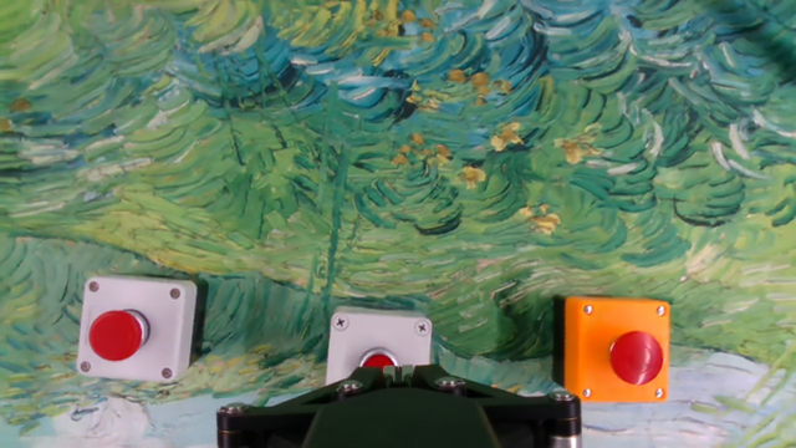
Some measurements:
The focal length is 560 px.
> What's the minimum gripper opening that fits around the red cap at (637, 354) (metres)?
0.037 metres wide.
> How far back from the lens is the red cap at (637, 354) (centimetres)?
Roughly 41.7 centimetres.
